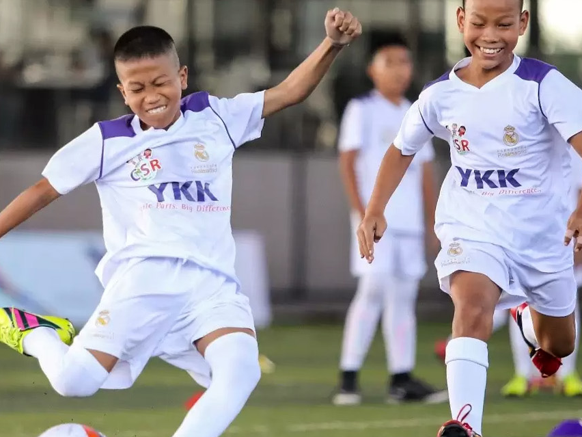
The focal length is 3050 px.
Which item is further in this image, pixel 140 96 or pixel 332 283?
pixel 332 283

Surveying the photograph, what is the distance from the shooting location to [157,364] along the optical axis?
26.6 m

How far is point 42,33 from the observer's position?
39.3 metres

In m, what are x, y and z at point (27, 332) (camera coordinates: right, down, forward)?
(-0.98, 0.43, 11.36)

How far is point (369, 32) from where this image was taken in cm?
4140

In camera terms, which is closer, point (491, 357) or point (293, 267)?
point (491, 357)

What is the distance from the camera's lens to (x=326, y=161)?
130 ft

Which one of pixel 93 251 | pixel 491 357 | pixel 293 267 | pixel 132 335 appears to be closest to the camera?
pixel 132 335

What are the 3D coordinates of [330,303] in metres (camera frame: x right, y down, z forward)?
(0.52, 1.10, 39.52)

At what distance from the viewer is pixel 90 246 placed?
33.5 m

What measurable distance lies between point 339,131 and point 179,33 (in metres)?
2.64

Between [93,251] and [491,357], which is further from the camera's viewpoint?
[93,251]

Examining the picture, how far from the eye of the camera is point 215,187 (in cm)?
1110

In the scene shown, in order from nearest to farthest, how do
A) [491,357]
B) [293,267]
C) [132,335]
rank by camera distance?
[132,335], [491,357], [293,267]

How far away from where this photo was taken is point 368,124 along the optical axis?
19.8 metres

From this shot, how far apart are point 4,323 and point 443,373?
1282 centimetres

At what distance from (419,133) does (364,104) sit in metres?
7.56

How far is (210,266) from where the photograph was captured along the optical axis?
10945mm

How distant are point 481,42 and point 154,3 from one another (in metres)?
28.6

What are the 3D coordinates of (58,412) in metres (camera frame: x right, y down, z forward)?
(-1.45, 1.21, 19.01)

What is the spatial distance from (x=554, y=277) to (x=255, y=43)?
94.1ft

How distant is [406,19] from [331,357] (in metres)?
14.9

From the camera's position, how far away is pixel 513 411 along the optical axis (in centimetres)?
1831
